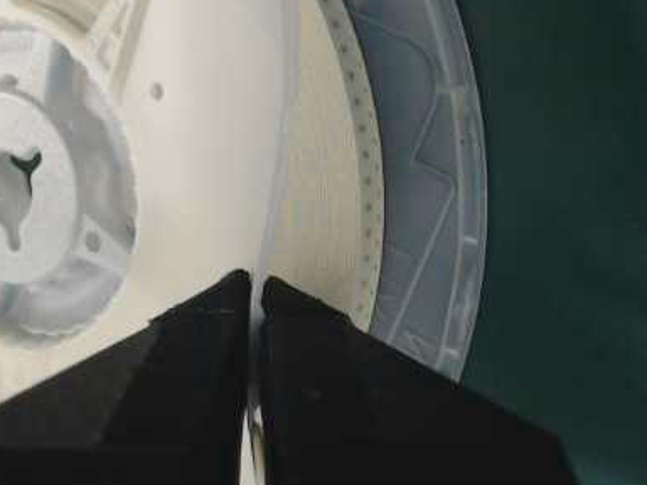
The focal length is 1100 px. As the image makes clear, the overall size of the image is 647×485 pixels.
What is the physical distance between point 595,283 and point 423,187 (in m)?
0.025

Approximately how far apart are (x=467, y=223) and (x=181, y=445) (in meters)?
0.065

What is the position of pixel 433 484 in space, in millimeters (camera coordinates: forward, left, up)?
(80, -8, -18)

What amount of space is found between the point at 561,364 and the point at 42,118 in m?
0.087

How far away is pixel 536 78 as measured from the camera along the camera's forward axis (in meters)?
0.139

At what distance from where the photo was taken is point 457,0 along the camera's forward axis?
5.60 inches

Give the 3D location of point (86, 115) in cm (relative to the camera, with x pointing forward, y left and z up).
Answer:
(17.1, 3.7, 2.0)

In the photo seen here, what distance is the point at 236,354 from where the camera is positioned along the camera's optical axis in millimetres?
126

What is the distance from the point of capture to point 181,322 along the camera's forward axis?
0.130 metres

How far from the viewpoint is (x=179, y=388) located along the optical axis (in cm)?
10.4

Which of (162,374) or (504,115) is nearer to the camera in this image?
(162,374)

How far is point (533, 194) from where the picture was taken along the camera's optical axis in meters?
0.142

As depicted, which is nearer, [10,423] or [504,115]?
[10,423]

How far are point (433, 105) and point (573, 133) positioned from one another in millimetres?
18

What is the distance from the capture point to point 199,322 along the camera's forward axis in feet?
0.423

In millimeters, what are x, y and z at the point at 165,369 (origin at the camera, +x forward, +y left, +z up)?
(109, 16, -13)

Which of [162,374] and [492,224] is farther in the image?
[492,224]

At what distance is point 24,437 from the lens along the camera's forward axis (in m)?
0.089

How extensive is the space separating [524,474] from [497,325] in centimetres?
6.7

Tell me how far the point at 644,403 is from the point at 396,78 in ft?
0.172

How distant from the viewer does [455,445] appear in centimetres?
8.6
